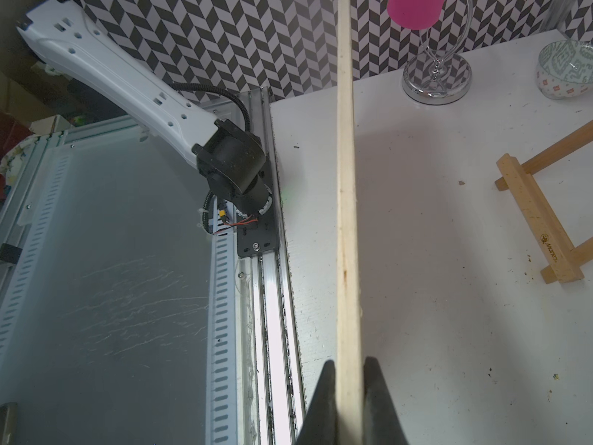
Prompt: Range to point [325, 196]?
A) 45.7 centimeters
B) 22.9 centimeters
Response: A

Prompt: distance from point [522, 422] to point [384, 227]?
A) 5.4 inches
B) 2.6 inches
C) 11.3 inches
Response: C

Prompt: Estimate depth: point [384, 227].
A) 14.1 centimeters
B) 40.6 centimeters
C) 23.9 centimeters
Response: B

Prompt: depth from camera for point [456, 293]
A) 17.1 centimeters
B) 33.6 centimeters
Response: B

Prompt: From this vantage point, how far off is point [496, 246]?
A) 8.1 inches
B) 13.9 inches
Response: B

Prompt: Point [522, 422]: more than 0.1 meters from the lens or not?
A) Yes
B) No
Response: A

